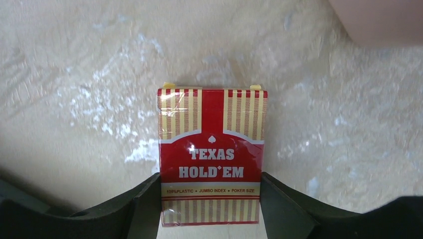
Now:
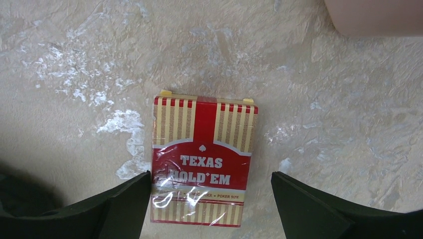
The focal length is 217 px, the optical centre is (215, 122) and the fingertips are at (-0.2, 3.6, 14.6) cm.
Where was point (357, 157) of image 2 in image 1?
[396, 172]
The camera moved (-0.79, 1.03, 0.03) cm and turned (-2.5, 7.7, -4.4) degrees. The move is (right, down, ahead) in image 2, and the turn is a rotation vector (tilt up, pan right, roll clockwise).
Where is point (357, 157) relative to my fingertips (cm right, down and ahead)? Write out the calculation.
Same point in image 1: (396, 172)
Lens distortion: small, but there's too little parallax to triangulate reliably
Estimated depth ≈ 16.8 cm
Right of the camera = (x - centre x) · depth / focal length = (357 - 215) · 16.8 / 217 = 11.0 cm
Down from the camera = (y - centre y) · depth / focal length = (157 - 122) · 16.8 / 217 = 2.7 cm
Offset = (right, down, depth) - fingertips = (11.0, 2.7, 16.8) - (-0.2, 3.6, 14.6) = (11.2, -0.9, 2.2) cm
Between the fingers? no
